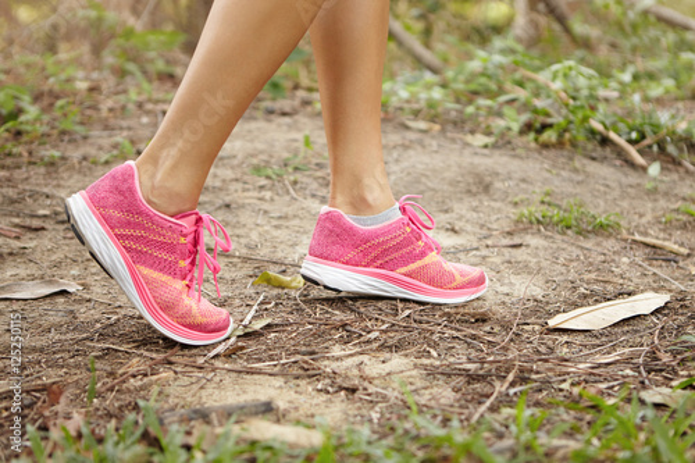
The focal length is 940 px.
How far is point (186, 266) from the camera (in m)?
1.246
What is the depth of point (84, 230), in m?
1.194
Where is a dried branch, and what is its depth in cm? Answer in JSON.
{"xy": [218, 412], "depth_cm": 106.1}
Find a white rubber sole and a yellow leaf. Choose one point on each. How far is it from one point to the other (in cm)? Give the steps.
White rubber sole: at (381, 285), depth ≈ 139.5 cm
Yellow leaf: at (609, 312), depth ≈ 134.7 cm
Difference in the image plane ≈ 32.6 cm
Depth difference = 139.5 - 134.7 = 4.8 cm
Total distance = √(difference in the image plane² + depth difference²) = √(32.6² + 4.8²) = 33.0 cm
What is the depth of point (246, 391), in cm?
112.7
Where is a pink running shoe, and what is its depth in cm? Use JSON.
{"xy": [388, 259], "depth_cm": 139.5}
